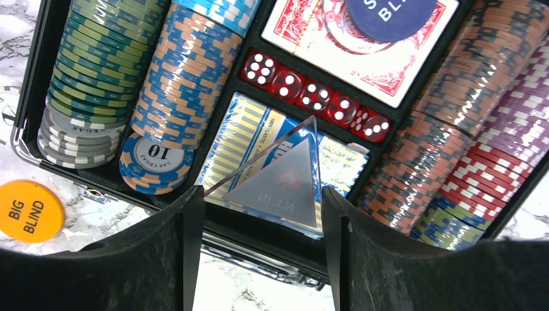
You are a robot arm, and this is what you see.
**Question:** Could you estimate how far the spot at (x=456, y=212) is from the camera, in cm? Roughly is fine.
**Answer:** About 17 centimeters from the camera.

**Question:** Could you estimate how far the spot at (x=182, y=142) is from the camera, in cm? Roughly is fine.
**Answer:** About 15 centimeters from the camera.

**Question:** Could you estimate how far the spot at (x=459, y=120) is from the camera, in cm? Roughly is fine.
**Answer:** About 15 centimeters from the camera.

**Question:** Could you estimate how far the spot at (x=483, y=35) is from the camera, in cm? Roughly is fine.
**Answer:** About 14 centimeters from the camera.

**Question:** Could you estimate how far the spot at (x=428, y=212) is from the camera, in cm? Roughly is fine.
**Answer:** About 18 centimeters from the camera.

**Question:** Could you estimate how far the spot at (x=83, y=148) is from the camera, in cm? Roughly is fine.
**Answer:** About 15 centimeters from the camera.

